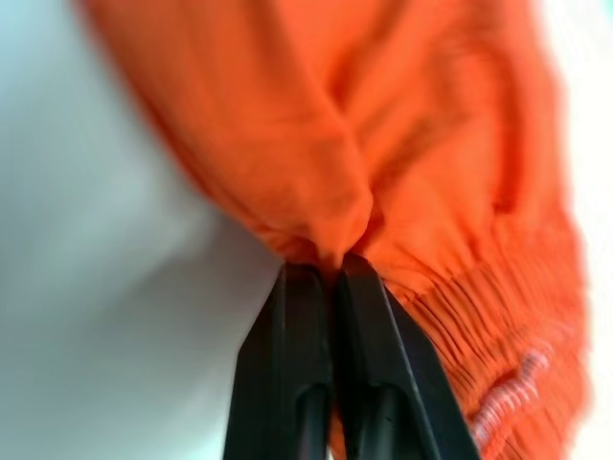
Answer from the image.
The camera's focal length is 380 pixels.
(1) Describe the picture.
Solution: A black gripper pinches a piece of bright orange fabric with a gathered, elastic-looking section, against a pale, blurry background.
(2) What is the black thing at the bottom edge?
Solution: It is the gripper, with its two jaws closed together.
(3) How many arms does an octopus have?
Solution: Eight arms
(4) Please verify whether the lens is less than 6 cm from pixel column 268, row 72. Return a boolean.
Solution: false
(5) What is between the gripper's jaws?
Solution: A bunched-up part of the orange fabric is between the jaws.
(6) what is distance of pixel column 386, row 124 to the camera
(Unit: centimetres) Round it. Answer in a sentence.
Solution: The camera is 10 cm from pixel column 386, row 124.
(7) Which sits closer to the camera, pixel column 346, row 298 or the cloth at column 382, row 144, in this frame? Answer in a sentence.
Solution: Pixel column 346, row 298 is nearer the lens.
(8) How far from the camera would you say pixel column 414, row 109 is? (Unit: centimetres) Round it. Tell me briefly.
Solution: Somewhere near 10 cm.
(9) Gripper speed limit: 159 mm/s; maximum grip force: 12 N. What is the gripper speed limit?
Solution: 159 mm/s
